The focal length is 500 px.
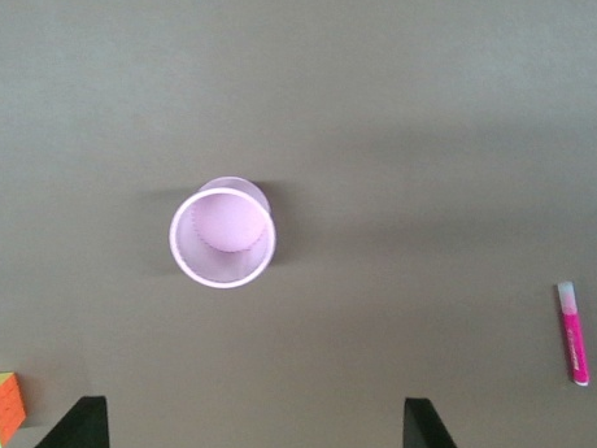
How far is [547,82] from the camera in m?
0.52

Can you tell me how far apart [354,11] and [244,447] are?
497 mm

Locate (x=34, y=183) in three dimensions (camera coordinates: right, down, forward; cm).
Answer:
(-27.1, -4.1, 51.0)

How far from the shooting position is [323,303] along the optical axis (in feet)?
1.82

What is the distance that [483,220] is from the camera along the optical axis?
54.7 cm

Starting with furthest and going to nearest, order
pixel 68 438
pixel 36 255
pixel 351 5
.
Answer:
1. pixel 36 255
2. pixel 351 5
3. pixel 68 438

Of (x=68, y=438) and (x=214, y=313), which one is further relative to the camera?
(x=214, y=313)

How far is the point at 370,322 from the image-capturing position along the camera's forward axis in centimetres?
56.4

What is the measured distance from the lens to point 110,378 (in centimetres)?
56.1

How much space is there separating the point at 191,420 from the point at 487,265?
38.1 centimetres

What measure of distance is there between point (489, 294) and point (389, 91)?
9.87 inches

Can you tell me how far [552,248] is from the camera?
0.56 m

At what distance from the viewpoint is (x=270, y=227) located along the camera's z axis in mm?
448

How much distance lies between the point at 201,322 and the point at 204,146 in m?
0.19

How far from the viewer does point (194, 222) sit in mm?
516

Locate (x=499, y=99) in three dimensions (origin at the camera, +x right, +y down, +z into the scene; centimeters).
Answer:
(20.5, -12.7, 52.0)

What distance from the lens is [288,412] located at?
58.2cm

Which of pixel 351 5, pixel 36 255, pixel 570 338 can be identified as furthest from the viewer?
pixel 570 338

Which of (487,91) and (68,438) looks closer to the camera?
(68,438)

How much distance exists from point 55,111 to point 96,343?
25.2 cm

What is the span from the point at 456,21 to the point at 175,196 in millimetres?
331

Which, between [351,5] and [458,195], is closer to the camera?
[351,5]

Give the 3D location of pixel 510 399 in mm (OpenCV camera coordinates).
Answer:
(253, 209, 596)
